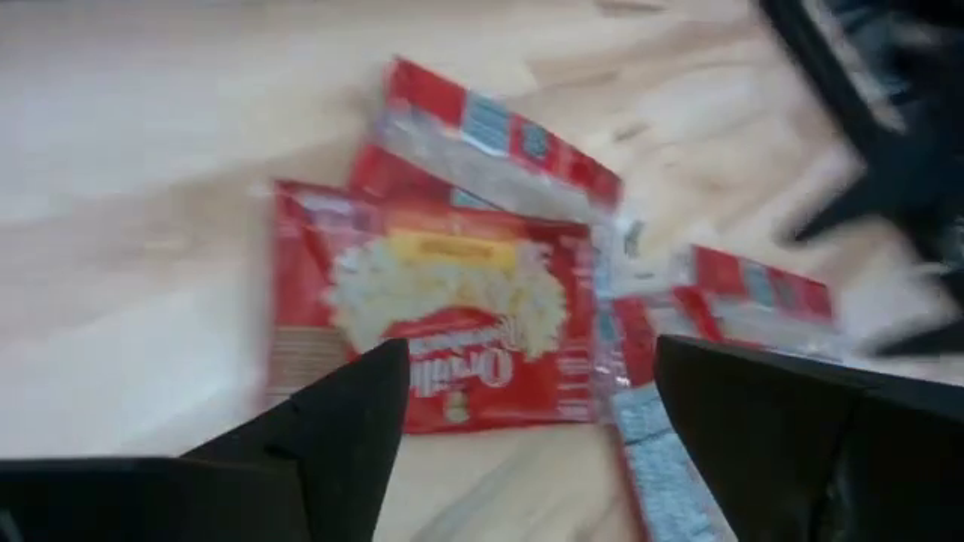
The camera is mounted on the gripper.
<question>how far left-right is the bag @ column 439, row 307 relative to the hand
(in cm)</question>
<answer>3.3cm to the left</answer>
<question>How far forward is the bag @ column 439, row 307, measured from the fingertips along where the gripper points in cm?</question>
<answer>11.6cm</answer>
